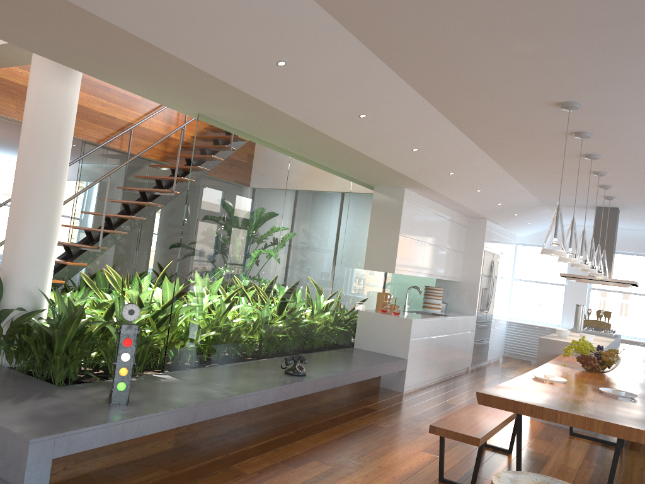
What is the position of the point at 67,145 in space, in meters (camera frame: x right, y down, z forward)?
(-1.80, -0.68, 3.93)

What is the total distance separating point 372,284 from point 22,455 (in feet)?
15.6

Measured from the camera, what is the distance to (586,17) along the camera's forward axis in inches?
97.6

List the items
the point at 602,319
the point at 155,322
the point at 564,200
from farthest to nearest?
1. the point at 602,319
2. the point at 564,200
3. the point at 155,322

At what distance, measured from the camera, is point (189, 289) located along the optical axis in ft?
13.6

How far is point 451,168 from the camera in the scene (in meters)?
5.59

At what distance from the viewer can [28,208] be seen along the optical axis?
12.4 ft

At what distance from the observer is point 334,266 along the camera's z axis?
5950 mm

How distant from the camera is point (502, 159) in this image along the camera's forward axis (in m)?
5.47

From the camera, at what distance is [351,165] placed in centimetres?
538

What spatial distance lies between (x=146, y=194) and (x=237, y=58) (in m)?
3.32

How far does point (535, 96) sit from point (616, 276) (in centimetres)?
747

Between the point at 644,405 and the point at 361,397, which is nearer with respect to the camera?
the point at 644,405

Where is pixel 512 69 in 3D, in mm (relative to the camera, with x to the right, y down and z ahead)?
(1076, -980, 3165)

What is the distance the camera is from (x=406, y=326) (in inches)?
243

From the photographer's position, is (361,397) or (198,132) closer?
(198,132)

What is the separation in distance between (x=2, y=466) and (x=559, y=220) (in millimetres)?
3349

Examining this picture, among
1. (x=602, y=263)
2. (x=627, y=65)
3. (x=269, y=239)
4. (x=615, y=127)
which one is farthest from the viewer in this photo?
(x=602, y=263)

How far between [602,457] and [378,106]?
3.41 metres

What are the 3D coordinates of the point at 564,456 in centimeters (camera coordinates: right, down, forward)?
(195, 173, 451)

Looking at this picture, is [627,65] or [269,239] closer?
[627,65]

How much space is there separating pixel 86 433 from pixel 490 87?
9.87 ft

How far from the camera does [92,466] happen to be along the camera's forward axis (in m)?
3.08
